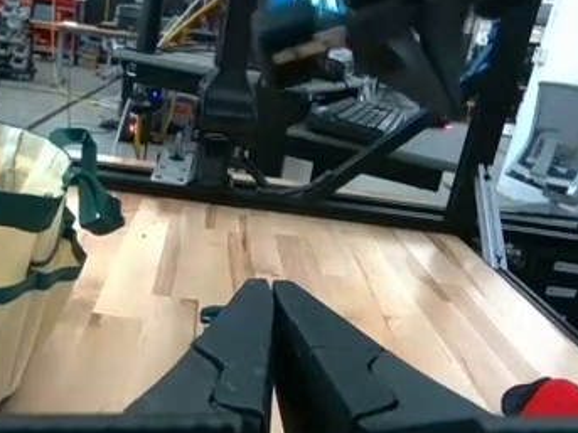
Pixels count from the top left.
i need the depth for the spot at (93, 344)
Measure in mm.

Along the camera's viewing axis, the spot at (93, 344) is 525 mm out.

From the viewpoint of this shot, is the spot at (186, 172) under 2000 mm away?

yes

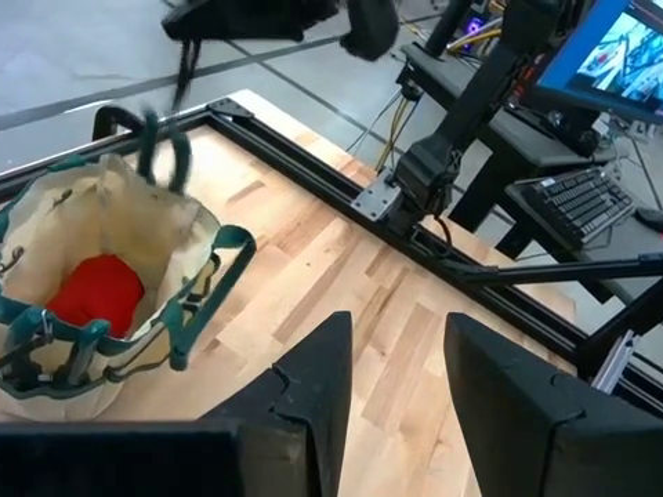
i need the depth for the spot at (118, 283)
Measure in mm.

Along the camera's viewing axis, the spot at (118, 283) is 417 mm out.

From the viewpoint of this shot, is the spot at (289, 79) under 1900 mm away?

no

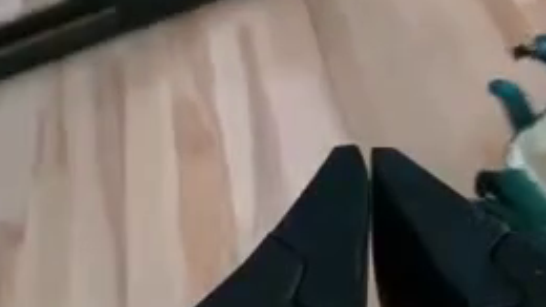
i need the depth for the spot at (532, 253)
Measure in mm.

Along the camera's viewing axis, the spot at (532, 253) is 72 mm out.

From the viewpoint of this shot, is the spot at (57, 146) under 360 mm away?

no

